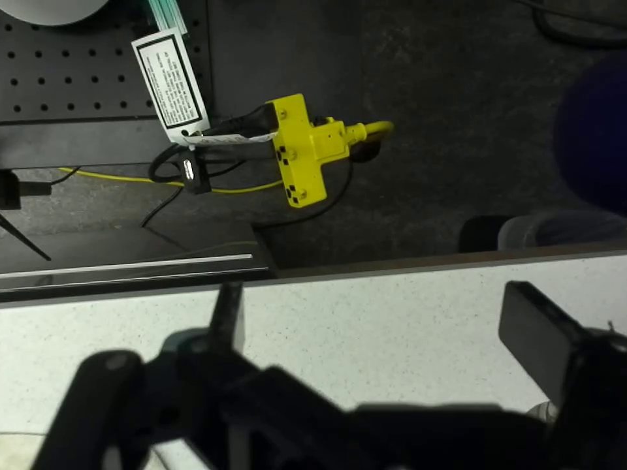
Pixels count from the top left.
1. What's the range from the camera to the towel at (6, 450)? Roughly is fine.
44 cm or so.
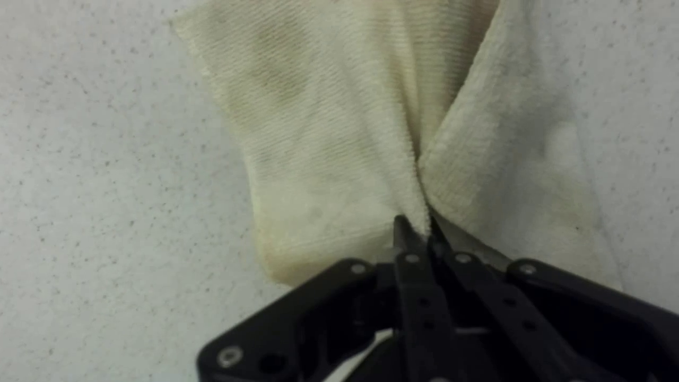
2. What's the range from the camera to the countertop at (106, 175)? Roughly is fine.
21 cm or so.
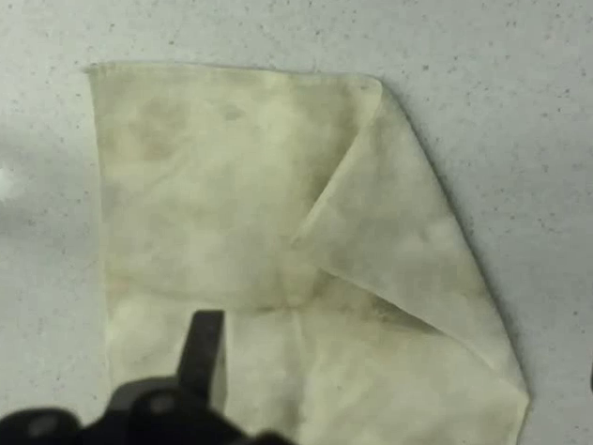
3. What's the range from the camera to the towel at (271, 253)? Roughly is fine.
43 cm or so.
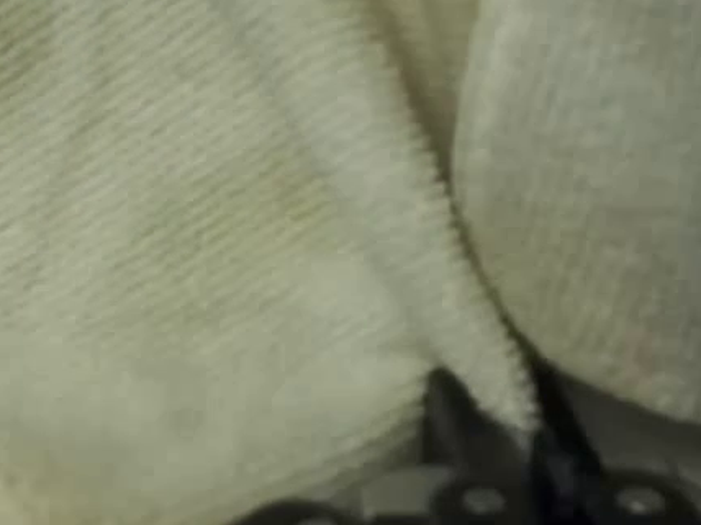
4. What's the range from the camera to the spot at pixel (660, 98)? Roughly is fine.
17 cm or so.
